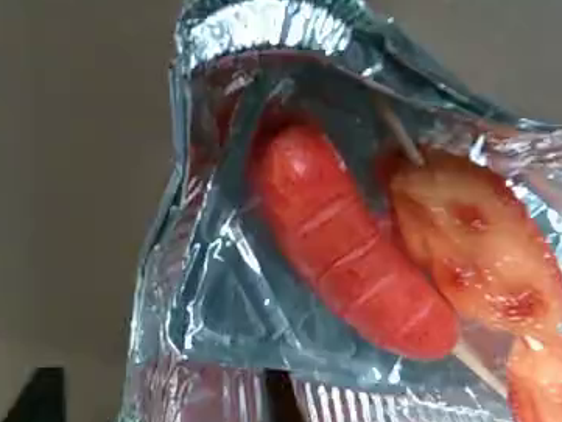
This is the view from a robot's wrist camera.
| depth at the surface at [375, 77] (millimeters) | 140 |
| camera range to the surface at [70, 181] (millimeters) | 183 |
| the surface at [268, 25] depth from viewpoint (millimeters) | 131 |
